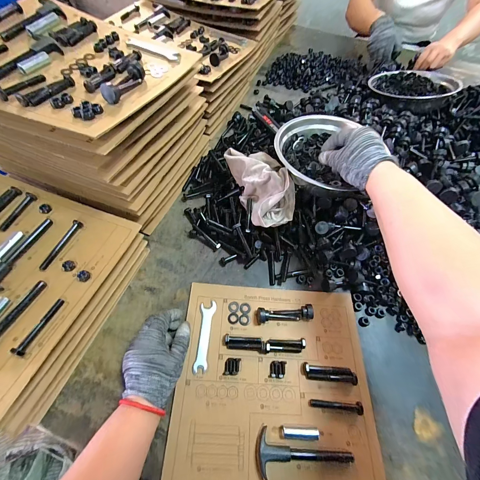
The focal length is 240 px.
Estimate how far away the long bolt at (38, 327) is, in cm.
31.6
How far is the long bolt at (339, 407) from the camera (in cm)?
36.4
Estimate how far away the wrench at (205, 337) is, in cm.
40.7
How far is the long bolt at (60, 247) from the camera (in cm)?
38.3
